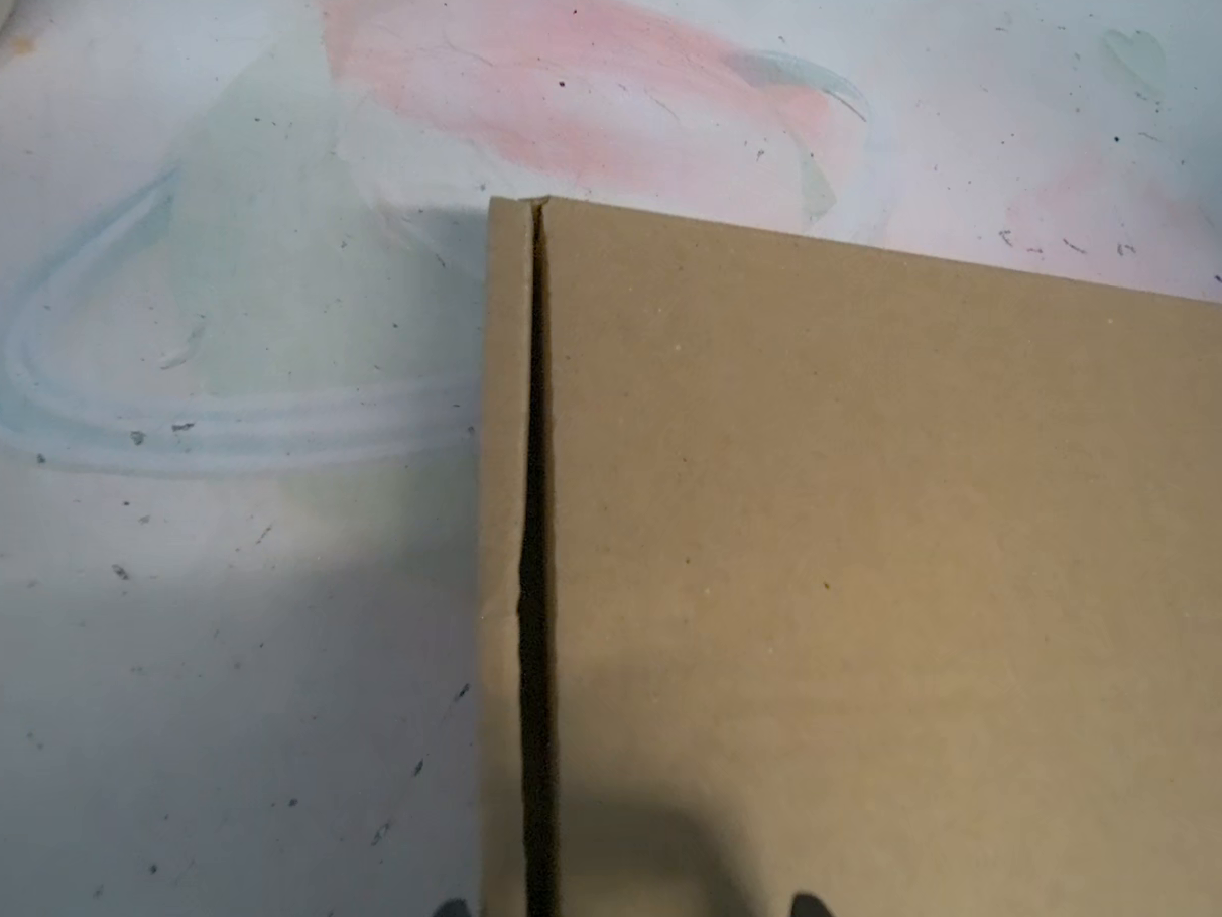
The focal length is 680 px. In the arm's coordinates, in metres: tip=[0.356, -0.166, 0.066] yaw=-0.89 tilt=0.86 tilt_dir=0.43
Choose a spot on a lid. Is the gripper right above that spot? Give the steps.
Lid: pixel (1043, 606)
Where the gripper would land: (600, 892)
Offset right in the picture ~ 0.090 m
Offset up in the picture ~ 0.046 m
Picture right, in the arm's axes = (cos(yaw), sin(yaw)) = (cos(-0.89), sin(-0.89)) = (0.629, -0.777)
Picture up, in the arm's axes = (-sin(yaw), cos(yaw)) = (0.777, 0.629)
Move = offset right * picture right + offset up * picture up = 0.090 * (0.629, -0.777) + 0.046 * (0.777, 0.629) = (0.092, -0.041) m
Target = tip + move = (0.356, -0.166) + (0.092, -0.041) = (0.448, -0.207) m
Distance to move = sqrt(0.092**2 + (-0.041)**2) = 0.101 m
Lined up (within 0.02 m)? 0.101 >= 0.02, so no
